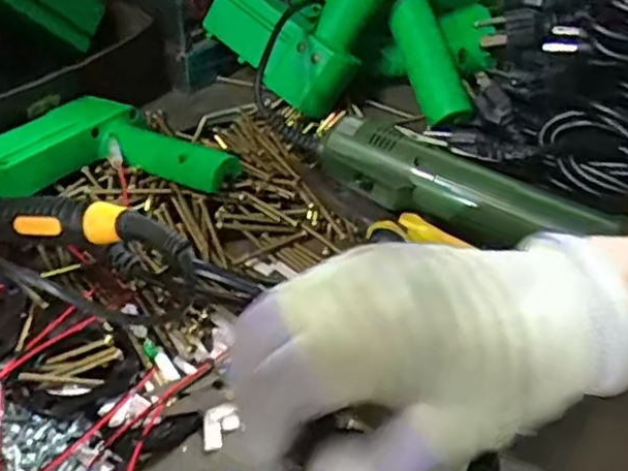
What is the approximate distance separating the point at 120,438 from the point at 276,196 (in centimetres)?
18.7

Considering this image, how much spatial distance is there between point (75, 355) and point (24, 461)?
0.185ft

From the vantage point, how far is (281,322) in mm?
226

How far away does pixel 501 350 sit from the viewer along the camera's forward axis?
0.214 meters

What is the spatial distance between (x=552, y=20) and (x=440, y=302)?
0.318 meters

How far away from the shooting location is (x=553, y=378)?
0.744ft

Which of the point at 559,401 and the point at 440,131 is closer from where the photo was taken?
the point at 559,401

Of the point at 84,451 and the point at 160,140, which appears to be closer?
the point at 84,451

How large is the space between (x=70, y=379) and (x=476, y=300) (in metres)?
0.195

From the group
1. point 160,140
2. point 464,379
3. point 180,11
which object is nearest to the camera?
point 464,379

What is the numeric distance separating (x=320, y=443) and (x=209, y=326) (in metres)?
0.131

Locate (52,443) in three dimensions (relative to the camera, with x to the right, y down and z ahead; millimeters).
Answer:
(-114, 91, 289)

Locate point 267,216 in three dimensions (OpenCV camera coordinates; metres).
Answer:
(-0.029, -0.012, 0.416)

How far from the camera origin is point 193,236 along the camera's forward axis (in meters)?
0.407

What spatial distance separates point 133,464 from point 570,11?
0.384 metres

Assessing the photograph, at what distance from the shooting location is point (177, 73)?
53.3cm

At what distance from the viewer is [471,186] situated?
396 mm

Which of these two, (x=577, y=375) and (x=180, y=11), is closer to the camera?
(x=577, y=375)

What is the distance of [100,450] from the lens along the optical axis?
0.971 ft

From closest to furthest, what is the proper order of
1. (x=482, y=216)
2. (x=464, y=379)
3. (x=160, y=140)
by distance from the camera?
(x=464, y=379) → (x=482, y=216) → (x=160, y=140)

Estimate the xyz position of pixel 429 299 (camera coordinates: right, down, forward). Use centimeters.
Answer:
(3.6, 2.0, 21.1)

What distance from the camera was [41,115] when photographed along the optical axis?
0.459 meters

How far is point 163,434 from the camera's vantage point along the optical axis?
30.1cm
